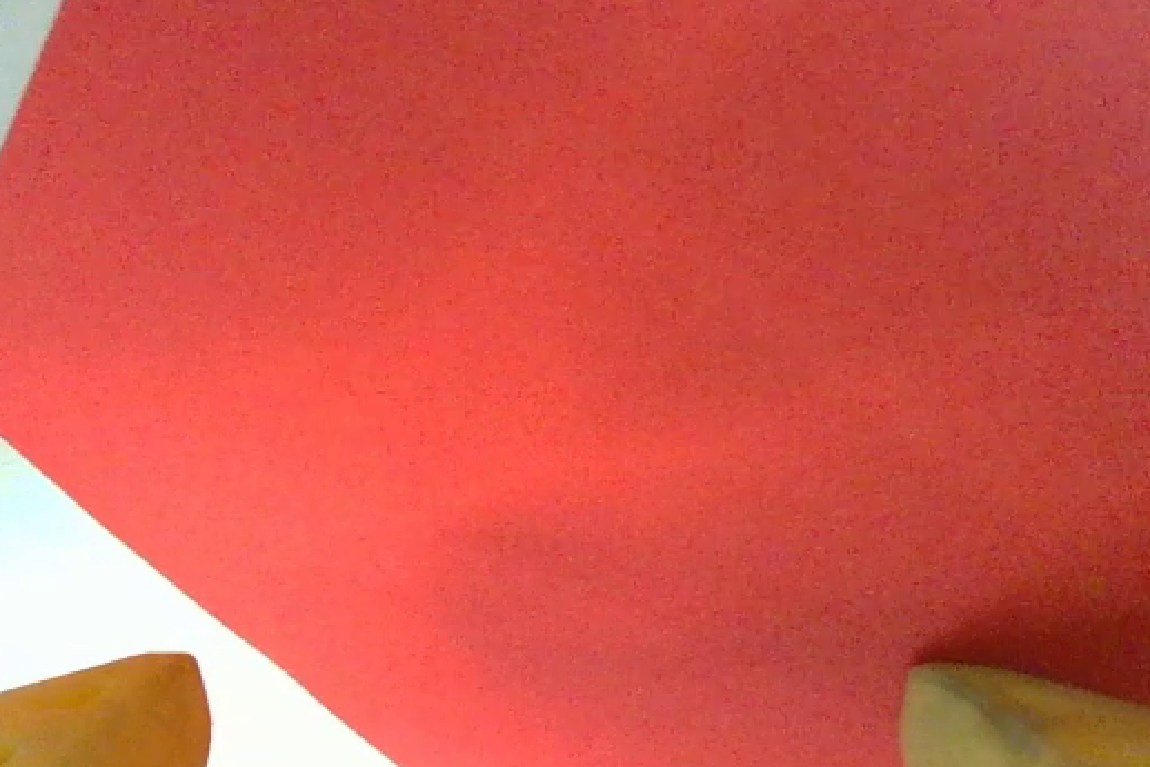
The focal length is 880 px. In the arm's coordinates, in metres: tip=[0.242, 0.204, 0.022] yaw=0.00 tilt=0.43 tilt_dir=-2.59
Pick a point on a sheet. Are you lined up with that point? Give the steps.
Sheet: at (621, 299)
Going straight down, the gripper lands at: (607, 594)
Gap right in the image ≈ -0.001 m
Gap up in the image ≈ 0.041 m
Image right, in the arm's axes = (cos(yaw), sin(yaw)) = (cos(0.00), sin(0.00)) = (1.000, 0.000)
Image up, in the arm's axes = (-sin(yaw), cos(yaw)) = (0.000, 1.000)
Move = gap right · image right + gap up · image up = -0.001 · (1.000, 0.000) + 0.041 · (0.000, 1.000) = (-0.001, 0.041) m
New position = tip + move = (0.242, 0.204) + (-0.001, 0.041) = (0.241, 0.245) m
Distance to move = √((-0.001)² + 0.041²) = 0.041 m
Lined up (within 0.02 m)? 0.041 ≥ 0.02, so no
